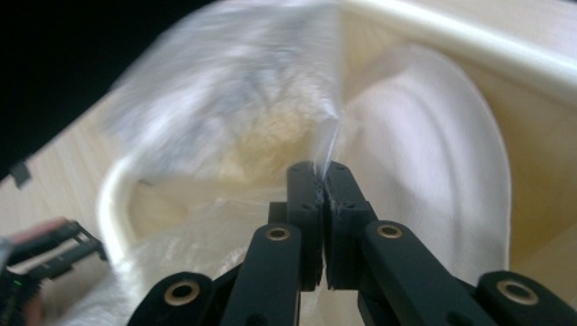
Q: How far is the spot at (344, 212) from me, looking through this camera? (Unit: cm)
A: Estimated at 7.5 cm.
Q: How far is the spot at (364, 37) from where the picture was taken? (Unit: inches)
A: It's 5.6 in away.
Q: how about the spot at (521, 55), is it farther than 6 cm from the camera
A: yes
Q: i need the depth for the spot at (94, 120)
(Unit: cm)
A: Depth: 40.4 cm.
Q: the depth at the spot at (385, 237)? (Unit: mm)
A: About 68 mm.
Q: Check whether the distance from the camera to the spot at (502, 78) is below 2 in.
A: no
